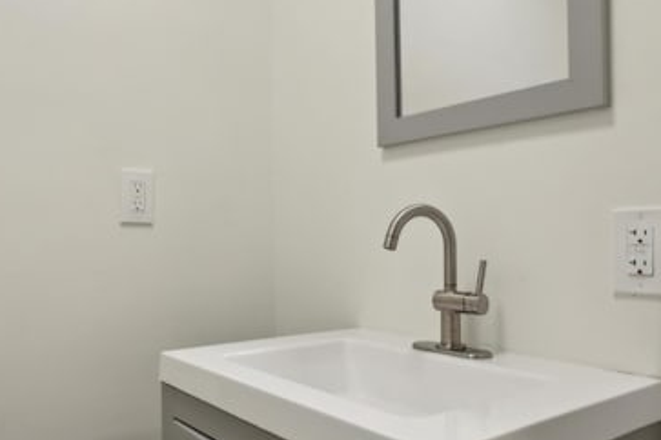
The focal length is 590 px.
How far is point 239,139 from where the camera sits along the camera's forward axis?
1.35m

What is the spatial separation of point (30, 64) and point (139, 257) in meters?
0.43

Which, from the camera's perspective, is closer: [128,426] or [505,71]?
[505,71]

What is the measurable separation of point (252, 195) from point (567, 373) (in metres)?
0.79

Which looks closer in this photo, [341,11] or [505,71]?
[505,71]

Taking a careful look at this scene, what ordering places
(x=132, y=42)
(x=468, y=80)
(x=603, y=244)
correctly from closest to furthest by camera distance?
1. (x=603, y=244)
2. (x=468, y=80)
3. (x=132, y=42)

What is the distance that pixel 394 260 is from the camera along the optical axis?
1.12 meters

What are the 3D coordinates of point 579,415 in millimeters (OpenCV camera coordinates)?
(258, 206, 643)

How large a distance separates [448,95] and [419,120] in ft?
0.21

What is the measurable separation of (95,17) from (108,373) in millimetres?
720

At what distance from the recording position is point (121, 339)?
1160 millimetres

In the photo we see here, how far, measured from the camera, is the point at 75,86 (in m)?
1.11

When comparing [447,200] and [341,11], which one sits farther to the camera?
[341,11]

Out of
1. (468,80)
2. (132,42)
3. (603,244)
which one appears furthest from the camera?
(132,42)

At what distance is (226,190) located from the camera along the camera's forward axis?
1323 mm

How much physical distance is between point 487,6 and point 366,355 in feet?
2.03

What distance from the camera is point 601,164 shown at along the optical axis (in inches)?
33.2

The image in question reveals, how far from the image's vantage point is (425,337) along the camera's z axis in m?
1.06

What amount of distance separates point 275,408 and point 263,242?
2.40 ft

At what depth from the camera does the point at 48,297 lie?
1.07m

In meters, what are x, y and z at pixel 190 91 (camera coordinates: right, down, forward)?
(-0.31, -0.28, 1.27)

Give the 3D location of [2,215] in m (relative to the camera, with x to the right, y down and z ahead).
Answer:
(-0.61, -0.01, 1.03)

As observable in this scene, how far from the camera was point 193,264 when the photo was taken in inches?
49.7
